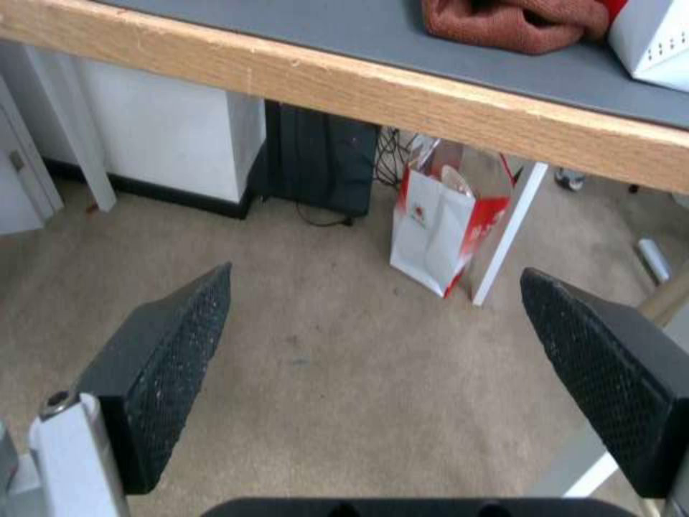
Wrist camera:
<question>Please report the distance between the lens and the spot at pixel (76, 394). Give it in cm.</question>
<answer>6.4 centimeters</answer>
<question>What's the straight distance from the spot at pixel (403, 69) over to the spot at pixel (143, 438) (cm)?</question>
<answer>18.6 centimeters</answer>
<question>I'd like the distance from the camera to the spot at pixel (28, 127). Give it in cm.</question>
<answer>115.8 centimeters</answer>
<question>how far the spot at pixel (28, 127) from the spot at pixel (76, 394)
Give it in cm.</question>
<answer>152.6 centimeters</answer>
